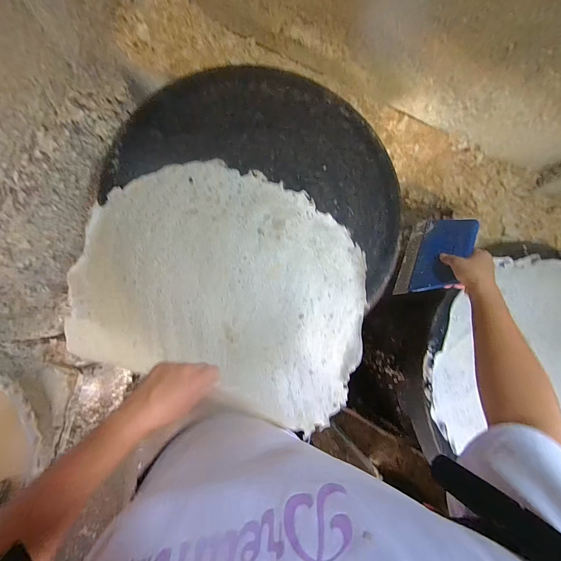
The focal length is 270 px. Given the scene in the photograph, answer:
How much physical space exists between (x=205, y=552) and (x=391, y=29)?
34.36 inches

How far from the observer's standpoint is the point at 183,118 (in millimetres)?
566

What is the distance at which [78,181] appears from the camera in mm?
753

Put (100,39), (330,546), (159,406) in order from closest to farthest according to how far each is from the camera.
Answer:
(330,546) < (159,406) < (100,39)

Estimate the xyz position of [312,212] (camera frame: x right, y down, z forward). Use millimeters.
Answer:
(67, -142, 569)

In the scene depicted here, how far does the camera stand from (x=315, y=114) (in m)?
0.608

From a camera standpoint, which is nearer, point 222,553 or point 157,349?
point 222,553

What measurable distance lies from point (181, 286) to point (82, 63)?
58.4 centimetres

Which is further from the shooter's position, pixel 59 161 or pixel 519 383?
pixel 59 161

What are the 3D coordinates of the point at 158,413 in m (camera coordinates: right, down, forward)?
(-0.148, 0.160, 0.329)

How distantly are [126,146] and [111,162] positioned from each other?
4.3 centimetres

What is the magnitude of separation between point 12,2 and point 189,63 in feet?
1.100

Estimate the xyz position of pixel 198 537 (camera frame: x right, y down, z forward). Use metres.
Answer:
(-0.060, 0.187, 0.197)

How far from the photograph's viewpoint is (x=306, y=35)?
0.662 meters

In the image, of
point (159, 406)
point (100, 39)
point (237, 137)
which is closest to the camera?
point (159, 406)

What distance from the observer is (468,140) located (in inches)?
29.26

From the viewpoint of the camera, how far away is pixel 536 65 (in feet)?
1.790

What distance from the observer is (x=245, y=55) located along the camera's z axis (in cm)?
72.9

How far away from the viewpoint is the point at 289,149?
0.590 metres

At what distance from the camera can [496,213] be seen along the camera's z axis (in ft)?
2.382

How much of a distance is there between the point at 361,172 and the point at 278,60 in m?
0.420

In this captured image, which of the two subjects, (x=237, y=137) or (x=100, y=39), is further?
(x=100, y=39)

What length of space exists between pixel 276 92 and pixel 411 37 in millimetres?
306
